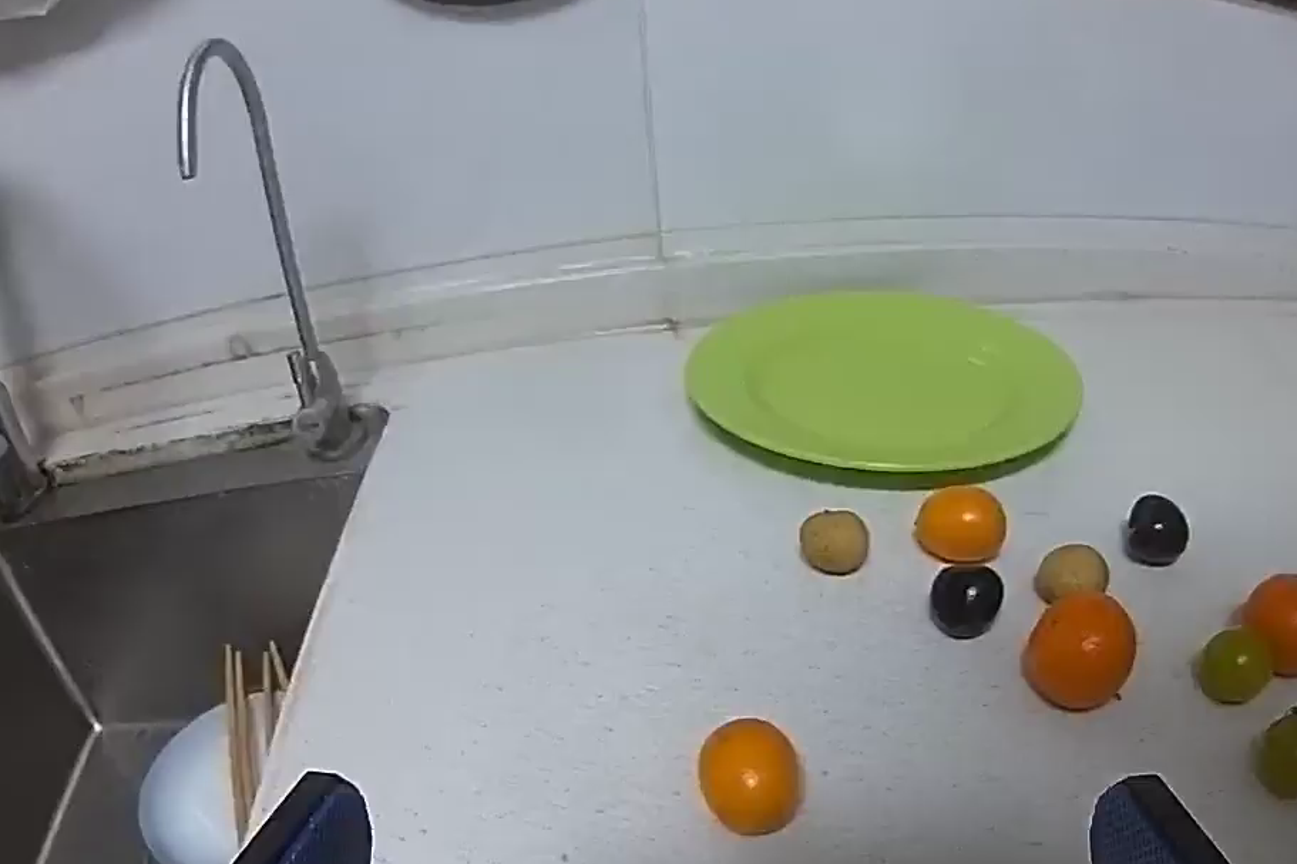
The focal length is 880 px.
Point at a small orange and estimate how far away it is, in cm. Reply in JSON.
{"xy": [1084, 635], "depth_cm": 27.0}
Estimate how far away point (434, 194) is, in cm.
51.1
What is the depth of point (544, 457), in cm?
44.3
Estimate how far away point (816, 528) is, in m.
0.346
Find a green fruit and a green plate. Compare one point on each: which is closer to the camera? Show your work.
Green fruit: pixel (1235, 661), depth ≈ 27.1 cm
Green plate: pixel (830, 379), depth ≈ 48.5 cm
Comparison: 27.1 < 48.5
Closer: green fruit
